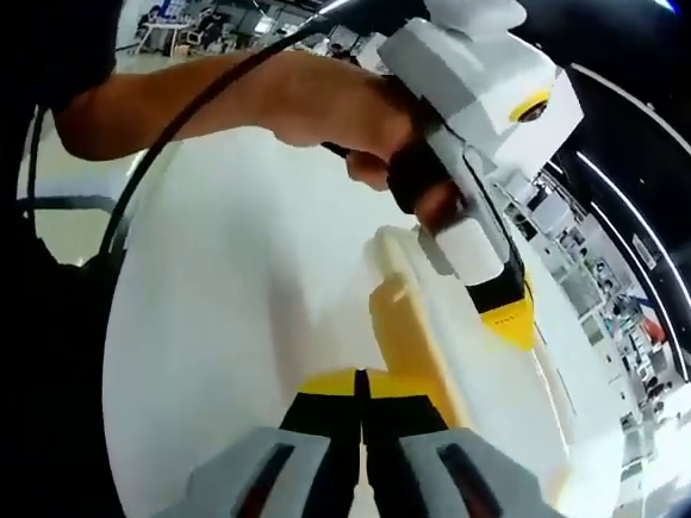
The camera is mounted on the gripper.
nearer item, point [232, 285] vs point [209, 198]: point [232, 285]
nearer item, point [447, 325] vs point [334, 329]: point [334, 329]
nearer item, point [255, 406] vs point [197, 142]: point [255, 406]
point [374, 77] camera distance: 3.6 inches
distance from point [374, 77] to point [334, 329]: 6.4 inches
